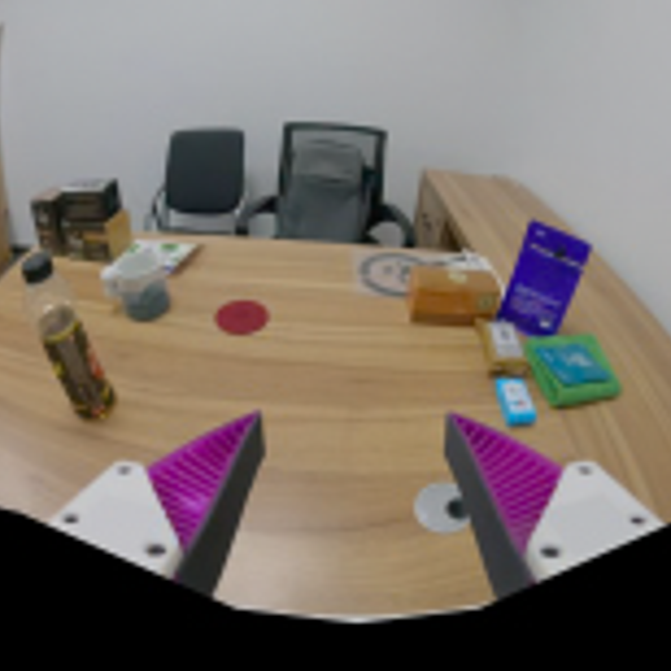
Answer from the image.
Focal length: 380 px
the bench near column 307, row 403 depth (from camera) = 506 mm
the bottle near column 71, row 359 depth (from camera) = 372 mm
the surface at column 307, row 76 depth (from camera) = 1458 mm
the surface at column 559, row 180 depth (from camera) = 1167 mm
